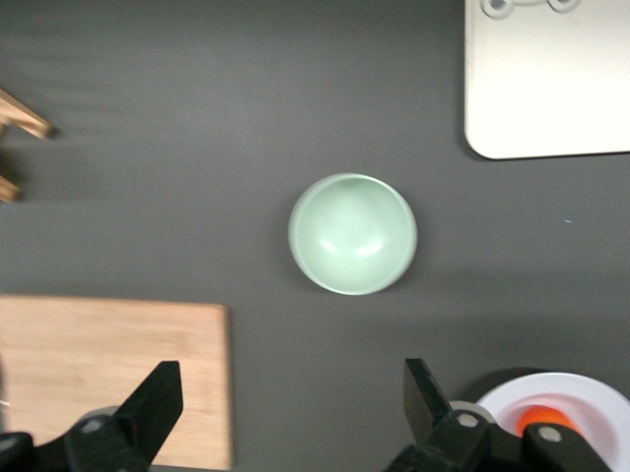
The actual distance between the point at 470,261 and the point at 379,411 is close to 0.232 m.
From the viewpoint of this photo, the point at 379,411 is 0.507 m away.
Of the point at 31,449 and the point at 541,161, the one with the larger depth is the point at 541,161.
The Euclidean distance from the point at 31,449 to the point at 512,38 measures 0.518 m.
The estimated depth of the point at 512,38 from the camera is 0.423 m.
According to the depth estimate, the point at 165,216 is 0.498 m from the camera.
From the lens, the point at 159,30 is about 0.464 m away.
